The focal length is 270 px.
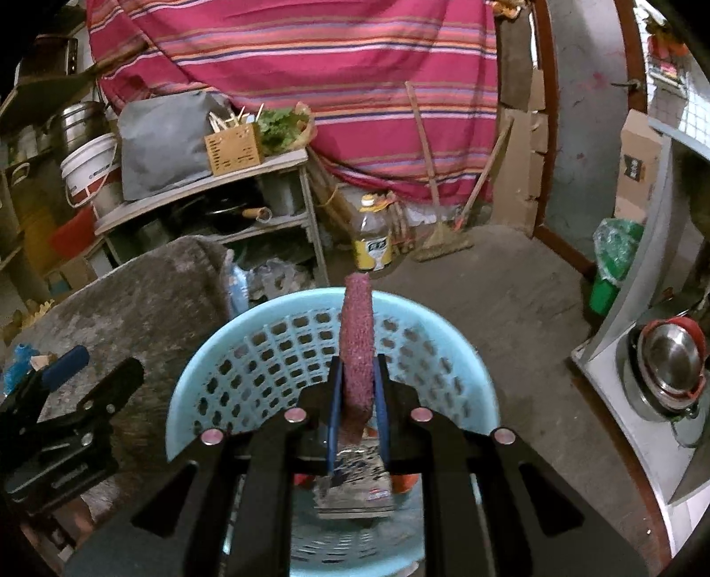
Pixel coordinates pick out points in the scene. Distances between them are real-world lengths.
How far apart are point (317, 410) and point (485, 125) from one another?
1.470 m

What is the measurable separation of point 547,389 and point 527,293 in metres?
0.453

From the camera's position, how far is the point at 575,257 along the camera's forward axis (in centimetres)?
102.4

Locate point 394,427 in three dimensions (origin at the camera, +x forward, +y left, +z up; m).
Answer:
(0.074, -0.011, -0.040)

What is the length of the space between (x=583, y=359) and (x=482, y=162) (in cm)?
108.2

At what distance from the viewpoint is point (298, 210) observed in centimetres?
81.1

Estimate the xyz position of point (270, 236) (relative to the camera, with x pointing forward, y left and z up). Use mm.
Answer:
(1006, 330, 212)

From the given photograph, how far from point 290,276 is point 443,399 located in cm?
84.5

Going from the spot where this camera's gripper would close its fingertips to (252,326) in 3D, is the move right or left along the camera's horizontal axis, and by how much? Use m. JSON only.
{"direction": "left", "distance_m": 0.101}

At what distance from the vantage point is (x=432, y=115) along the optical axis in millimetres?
1014

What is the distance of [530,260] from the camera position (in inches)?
44.32

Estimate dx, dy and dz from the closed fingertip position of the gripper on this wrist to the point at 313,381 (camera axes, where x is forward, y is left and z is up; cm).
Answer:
(19.6, 5.5, -7.5)

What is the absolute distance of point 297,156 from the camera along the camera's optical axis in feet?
2.290

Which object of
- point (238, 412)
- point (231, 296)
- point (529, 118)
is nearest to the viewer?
point (238, 412)

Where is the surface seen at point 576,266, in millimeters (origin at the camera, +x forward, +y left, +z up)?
(1028, -1095, 123)

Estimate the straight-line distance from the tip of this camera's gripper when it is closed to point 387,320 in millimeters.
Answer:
137

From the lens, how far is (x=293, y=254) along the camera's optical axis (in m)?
1.037

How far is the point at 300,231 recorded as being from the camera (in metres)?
1.022

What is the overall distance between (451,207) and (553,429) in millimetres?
1110

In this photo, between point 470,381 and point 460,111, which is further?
point 460,111

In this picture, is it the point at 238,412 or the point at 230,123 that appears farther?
the point at 230,123

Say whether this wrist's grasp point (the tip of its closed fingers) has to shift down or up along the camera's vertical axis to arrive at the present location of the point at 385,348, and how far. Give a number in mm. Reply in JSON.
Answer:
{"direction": "down", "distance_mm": 23}

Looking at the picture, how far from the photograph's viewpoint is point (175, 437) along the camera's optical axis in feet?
0.480

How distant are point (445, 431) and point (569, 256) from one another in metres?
1.463

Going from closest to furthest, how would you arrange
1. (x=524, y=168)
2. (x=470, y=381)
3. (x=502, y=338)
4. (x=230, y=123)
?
1. (x=470, y=381)
2. (x=230, y=123)
3. (x=502, y=338)
4. (x=524, y=168)

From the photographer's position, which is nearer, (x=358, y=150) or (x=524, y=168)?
(x=358, y=150)

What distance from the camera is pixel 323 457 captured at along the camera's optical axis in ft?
0.208
